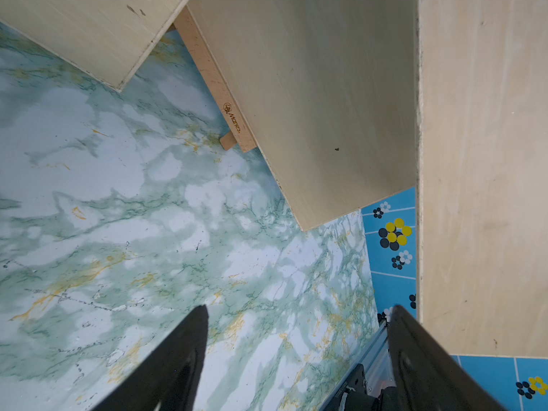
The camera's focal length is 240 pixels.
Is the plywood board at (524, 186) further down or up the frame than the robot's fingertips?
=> up
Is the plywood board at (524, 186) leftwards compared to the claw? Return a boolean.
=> false
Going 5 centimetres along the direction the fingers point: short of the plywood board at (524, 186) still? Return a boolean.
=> true
